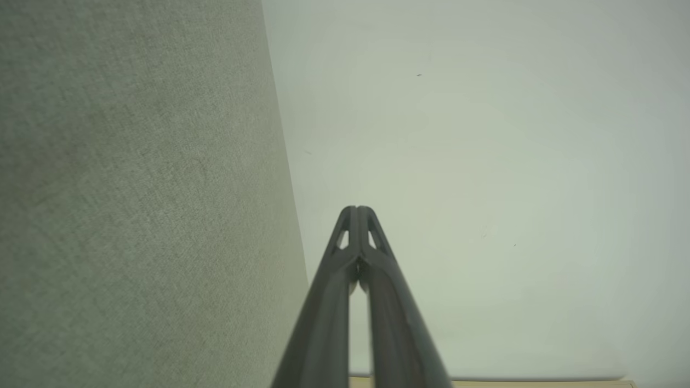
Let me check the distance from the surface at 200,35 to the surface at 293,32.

37.7 cm

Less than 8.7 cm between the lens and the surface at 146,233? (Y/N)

N

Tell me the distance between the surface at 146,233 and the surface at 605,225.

85.2 cm

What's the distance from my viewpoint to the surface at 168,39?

17.0 cm

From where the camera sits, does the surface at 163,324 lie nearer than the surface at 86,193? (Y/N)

N

